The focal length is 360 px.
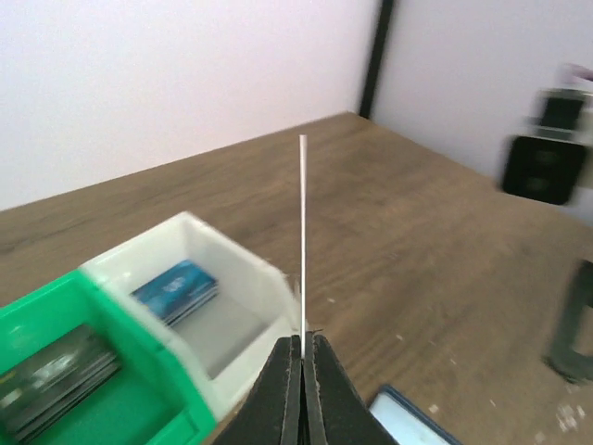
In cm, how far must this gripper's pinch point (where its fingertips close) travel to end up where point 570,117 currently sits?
19.2

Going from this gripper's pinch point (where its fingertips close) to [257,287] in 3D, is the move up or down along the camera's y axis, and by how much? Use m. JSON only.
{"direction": "down", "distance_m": 0.029}

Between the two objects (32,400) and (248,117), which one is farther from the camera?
(248,117)

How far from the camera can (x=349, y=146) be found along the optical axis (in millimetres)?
752

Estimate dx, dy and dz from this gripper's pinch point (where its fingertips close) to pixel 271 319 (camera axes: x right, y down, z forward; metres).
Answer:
(-0.031, 0.064, 0.290)

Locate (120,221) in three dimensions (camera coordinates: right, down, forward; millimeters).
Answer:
(-252, -6, 507)

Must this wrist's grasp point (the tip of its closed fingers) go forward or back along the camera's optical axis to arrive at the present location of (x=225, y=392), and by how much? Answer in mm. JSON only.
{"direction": "forward", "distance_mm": 197}

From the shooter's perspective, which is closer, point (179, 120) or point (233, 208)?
point (233, 208)

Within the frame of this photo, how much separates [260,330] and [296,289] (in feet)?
0.236

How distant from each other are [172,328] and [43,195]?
327mm

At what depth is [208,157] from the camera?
666mm

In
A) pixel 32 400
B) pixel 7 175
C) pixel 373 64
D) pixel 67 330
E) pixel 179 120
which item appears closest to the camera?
pixel 32 400

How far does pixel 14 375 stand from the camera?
301 mm

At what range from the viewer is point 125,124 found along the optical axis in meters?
0.557

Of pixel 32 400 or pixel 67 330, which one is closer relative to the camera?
pixel 32 400

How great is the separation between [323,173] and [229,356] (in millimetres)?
386

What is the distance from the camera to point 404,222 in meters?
0.560

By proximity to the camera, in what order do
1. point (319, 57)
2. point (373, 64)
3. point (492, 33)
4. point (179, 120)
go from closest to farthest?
point (179, 120), point (492, 33), point (319, 57), point (373, 64)

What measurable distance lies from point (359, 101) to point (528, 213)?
1.586 feet

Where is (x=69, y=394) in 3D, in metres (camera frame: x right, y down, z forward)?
(-0.195, 0.142, 0.302)

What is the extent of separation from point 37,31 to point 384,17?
2.142ft

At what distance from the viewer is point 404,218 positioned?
0.569 m

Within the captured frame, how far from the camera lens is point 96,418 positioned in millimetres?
303

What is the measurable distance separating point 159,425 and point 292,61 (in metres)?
0.644

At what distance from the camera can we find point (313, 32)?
70.6cm

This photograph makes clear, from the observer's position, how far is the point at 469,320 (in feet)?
1.389

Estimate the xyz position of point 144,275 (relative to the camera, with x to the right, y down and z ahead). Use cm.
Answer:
(-16.9, 5.4, 39.0)
